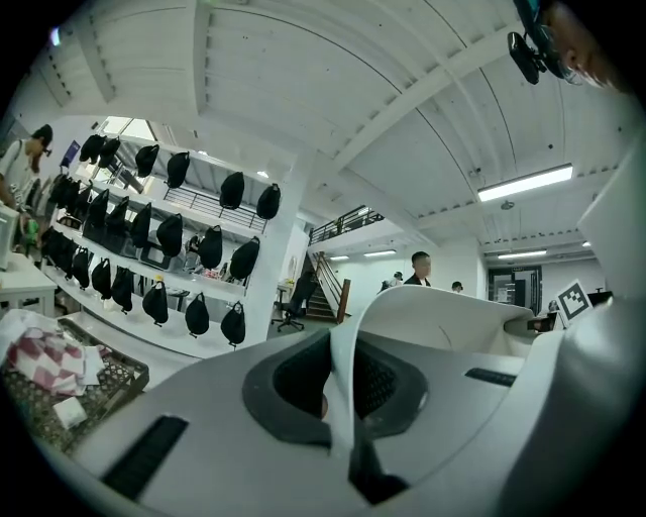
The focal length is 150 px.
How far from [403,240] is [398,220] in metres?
1.600

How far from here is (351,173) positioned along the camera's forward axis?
200.8 cm

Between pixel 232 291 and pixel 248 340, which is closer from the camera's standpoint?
pixel 232 291

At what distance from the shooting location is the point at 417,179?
5.933 feet

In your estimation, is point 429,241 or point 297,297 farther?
point 429,241

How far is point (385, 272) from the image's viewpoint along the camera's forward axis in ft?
14.857

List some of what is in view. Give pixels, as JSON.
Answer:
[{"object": "cloth", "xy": [48, 351]}]

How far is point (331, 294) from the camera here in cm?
449.4

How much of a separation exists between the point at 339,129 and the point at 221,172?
4.305 ft

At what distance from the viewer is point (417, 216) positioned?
266.4 centimetres

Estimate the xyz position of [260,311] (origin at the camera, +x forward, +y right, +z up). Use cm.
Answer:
(133.5, -60.9, -52.4)

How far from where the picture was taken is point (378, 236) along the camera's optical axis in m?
3.607

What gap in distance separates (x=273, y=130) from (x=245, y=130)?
1.068 ft

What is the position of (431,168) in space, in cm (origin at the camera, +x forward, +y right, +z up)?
(154.5, 134.1, 111.6)

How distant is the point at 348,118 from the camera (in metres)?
1.256

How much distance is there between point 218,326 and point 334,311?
3455 millimetres

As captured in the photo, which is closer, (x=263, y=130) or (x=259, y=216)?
(x=259, y=216)

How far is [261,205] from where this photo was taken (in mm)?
914
